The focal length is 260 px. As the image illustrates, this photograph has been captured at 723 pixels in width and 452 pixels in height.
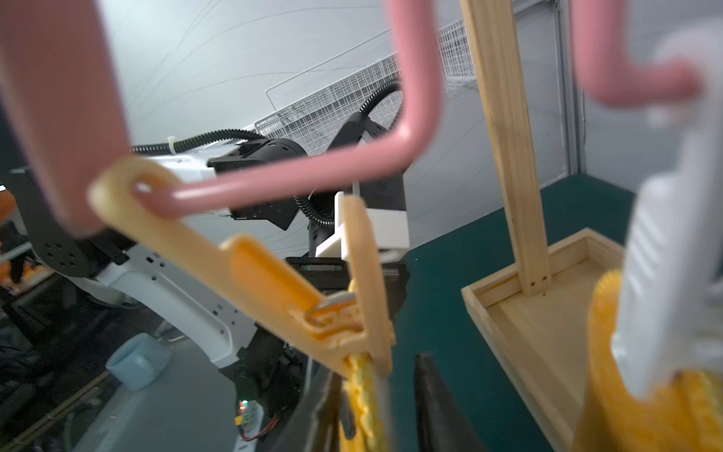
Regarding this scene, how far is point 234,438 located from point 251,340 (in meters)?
0.184

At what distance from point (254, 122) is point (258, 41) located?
14.4cm

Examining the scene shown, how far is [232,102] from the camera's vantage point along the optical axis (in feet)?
1.860

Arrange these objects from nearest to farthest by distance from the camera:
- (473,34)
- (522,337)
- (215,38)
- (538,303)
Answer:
1. (473,34)
2. (522,337)
3. (538,303)
4. (215,38)

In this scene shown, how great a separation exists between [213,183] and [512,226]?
40.0cm

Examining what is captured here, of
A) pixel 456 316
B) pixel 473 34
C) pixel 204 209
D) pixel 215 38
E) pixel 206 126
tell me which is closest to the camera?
pixel 204 209

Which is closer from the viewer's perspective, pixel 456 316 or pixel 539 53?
pixel 456 316

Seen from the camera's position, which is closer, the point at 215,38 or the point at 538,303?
the point at 538,303

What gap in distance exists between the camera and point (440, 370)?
1.353ft

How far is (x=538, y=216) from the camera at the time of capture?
0.369m

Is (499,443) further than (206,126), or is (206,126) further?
(206,126)

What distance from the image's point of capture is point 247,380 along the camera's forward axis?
1.401ft

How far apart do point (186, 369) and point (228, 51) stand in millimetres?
691

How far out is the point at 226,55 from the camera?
20.83 inches

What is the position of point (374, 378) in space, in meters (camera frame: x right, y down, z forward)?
(0.004, 0.043, 0.081)

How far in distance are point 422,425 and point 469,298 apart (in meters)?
0.399

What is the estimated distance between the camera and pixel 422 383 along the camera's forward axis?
81 mm

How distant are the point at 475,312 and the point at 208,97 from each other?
2.100 feet

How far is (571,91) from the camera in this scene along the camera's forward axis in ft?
1.878

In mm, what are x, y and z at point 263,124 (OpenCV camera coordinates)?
(-210, -205, 578)

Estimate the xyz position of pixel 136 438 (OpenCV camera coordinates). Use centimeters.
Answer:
(-45.8, 40.3, 57.6)

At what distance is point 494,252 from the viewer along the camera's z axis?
0.554 m

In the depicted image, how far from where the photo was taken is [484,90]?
0.908ft
